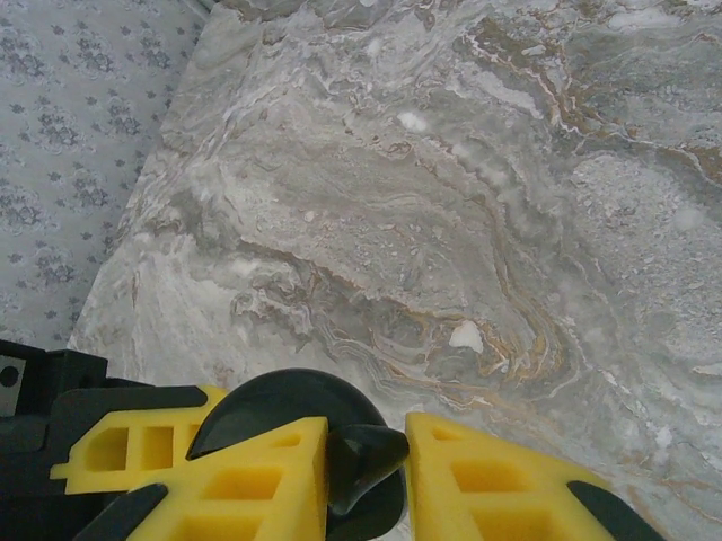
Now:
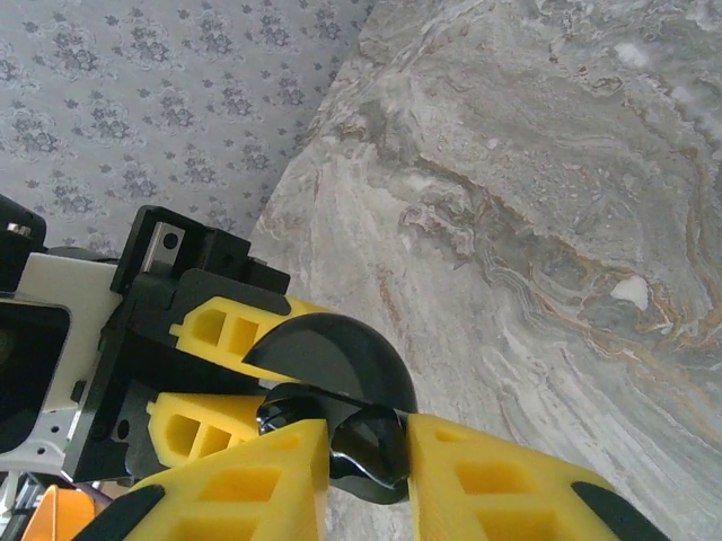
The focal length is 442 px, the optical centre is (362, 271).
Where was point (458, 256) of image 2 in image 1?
[298, 337]
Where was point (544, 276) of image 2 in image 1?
[385, 340]
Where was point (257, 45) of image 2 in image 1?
[38, 146]
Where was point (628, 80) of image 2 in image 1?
[415, 143]
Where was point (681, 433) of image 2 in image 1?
hidden
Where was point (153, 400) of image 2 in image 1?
out of view
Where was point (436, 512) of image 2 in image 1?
on the gripper
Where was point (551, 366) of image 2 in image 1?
hidden
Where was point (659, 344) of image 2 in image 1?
[502, 383]
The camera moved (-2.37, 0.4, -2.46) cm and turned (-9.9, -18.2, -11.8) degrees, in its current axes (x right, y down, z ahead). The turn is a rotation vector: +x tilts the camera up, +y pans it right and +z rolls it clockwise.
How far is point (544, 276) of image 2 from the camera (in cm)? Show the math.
In image 1: (385, 340)
Lens distortion: small
With the camera's turn undone = (385, 340) rotated by (9.9, 18.2, 11.8) degrees = (523, 283)
Parallax in x = 523 - 544 = -21 px
Pixels from centre = 523 - 362 = 161 px
Depth = (focal length · move right - pixels from centre · move ahead) / parallax = (442 · (-2.37) - 161 · (-2.46)) / (-21) = (-1047.54 - (-396.06)) / (-21) = -651.48 / (-21) = 31.0 cm
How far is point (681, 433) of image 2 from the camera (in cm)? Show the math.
In image 1: hidden, so can't triangulate
Depth ≈ 22.0 cm
